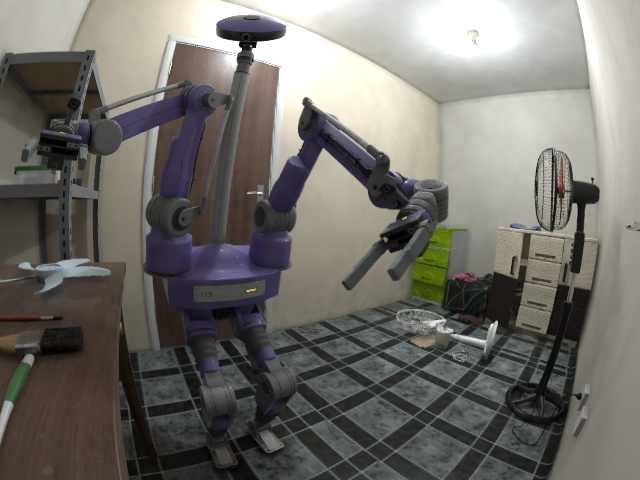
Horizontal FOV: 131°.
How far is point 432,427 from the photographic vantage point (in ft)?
3.316

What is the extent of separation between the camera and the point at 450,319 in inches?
94.35

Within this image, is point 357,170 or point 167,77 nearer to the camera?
point 357,170

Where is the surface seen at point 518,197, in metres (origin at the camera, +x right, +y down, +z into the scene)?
(2.102, -0.450, 2.414)

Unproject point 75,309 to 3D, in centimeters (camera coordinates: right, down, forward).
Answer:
(-40.6, 11.5, 32.7)

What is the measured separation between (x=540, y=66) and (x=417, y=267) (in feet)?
8.179

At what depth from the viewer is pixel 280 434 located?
3.207 ft

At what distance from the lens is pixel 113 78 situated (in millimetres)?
1127

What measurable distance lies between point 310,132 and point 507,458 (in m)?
1.448

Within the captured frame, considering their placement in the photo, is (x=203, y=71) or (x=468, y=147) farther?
(x=468, y=147)

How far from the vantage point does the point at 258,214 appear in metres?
0.909

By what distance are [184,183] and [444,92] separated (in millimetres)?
3161

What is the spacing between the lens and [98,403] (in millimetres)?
162

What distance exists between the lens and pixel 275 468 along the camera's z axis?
78.2 centimetres

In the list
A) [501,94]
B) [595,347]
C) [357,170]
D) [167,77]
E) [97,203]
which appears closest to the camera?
[357,170]

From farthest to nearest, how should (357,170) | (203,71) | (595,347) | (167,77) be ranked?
1. (203,71)
2. (167,77)
3. (595,347)
4. (357,170)

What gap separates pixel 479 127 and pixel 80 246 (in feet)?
12.510

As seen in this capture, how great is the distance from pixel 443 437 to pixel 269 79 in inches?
93.18

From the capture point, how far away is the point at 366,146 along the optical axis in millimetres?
534

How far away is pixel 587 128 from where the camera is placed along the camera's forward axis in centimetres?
168.5

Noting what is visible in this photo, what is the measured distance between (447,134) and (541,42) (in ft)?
5.858

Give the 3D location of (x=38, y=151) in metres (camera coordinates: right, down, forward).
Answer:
(-0.460, -0.144, 0.271)

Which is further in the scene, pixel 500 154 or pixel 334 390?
pixel 500 154
